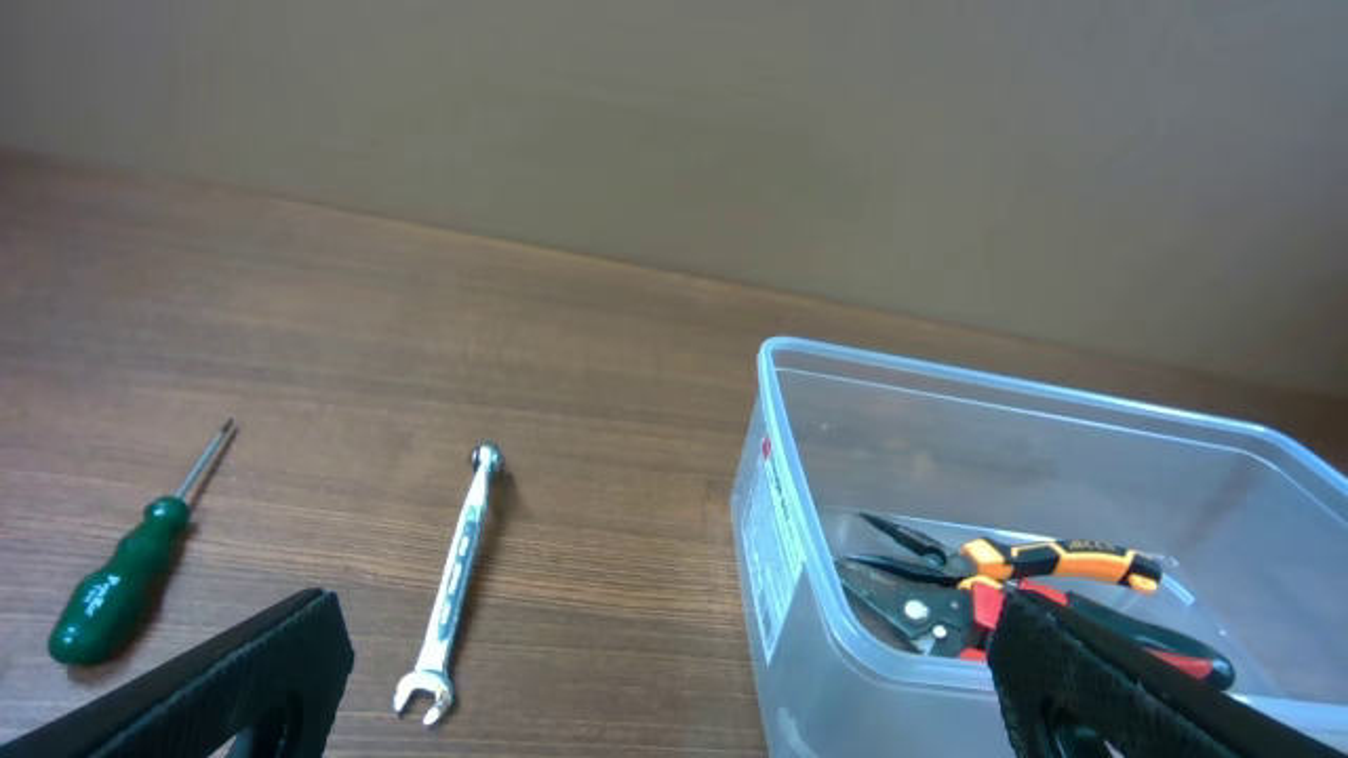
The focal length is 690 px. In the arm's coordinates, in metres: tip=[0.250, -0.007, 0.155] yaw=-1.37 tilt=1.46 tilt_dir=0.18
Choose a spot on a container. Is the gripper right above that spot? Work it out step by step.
Container: pixel (972, 451)
Where the gripper would land: below the image
Error right in the image ≈ 0.190 m
Error up in the image ≈ 0.232 m
Image right, in the arm's axes = (cos(yaw), sin(yaw)) = (cos(-1.37), sin(-1.37)) = (0.199, -0.980)
Image up, in the arm's axes = (-sin(yaw), cos(yaw)) = (0.980, 0.199)
Move = error right × image right + error up × image up = 0.190 × (0.199, -0.980) + 0.232 × (0.980, 0.199) = (0.265, -0.140) m
Target = tip + move = (0.250, -0.007) + (0.265, -0.140) = (0.515, -0.147) m
Length of the move = √(0.265² + (-0.140)²) = 0.300 m
Lined up (within 0.02 m)? 0.300 ≥ 0.02, so no
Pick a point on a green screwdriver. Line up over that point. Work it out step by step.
Green screwdriver: pixel (110, 601)
Where the gripper would land: below the image
Error right in the image ≈ -0.169 m
Error up in the image ≈ 0.097 m
Image right, in the arm's axes = (cos(yaw), sin(yaw)) = (cos(-1.37), sin(-1.37)) = (0.199, -0.980)
Image up, in the arm's axes = (-sin(yaw), cos(yaw)) = (0.980, 0.199)
Move = error right × image right + error up × image up = -0.169 × (0.199, -0.980) + 0.097 × (0.980, 0.199) = (0.061, 0.185) m
Target = tip + move = (0.250, -0.007) + (0.061, 0.185) = (0.311, 0.178) m
Length of the move = √(0.061² + 0.185²) = 0.195 m
Lined up before moving (within 0.02 m)? 0.195 ≥ 0.02, so no
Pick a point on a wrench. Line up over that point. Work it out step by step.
Wrench: pixel (428, 681)
Where the gripper would land: below the image
Error right in the image ≈ -0.055 m
Error up in the image ≈ 0.087 m
Image right, in the arm's axes = (cos(yaw), sin(yaw)) = (cos(-1.37), sin(-1.37)) = (0.199, -0.980)
Image up, in the arm's axes = (-sin(yaw), cos(yaw)) = (0.980, 0.199)
Move = error right × image right + error up × image up = -0.055 × (0.199, -0.980) + 0.087 × (0.980, 0.199) = (0.074, 0.071) m
Target = tip + move = (0.250, -0.007) + (0.074, 0.071) = (0.324, 0.064) m
Length of the move = √(0.074² + 0.071²) = 0.103 m
Lined up before moving (within 0.02 m)? 0.103 ≥ 0.02, so no
